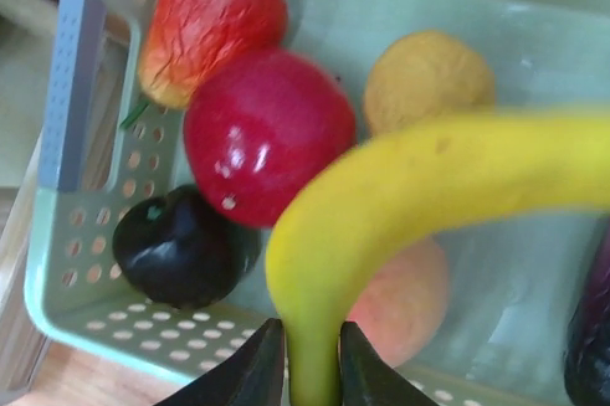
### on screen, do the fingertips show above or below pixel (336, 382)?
Above

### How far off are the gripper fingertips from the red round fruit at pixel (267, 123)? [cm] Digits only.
9.2

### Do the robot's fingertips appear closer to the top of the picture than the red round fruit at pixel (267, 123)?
No

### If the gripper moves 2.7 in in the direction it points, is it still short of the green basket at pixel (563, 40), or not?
Yes

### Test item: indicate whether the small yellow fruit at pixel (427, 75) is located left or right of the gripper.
right

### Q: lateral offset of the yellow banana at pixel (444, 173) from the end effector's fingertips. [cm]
right: 3.8

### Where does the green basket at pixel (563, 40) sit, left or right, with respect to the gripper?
right

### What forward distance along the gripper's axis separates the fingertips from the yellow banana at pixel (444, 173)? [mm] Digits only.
26

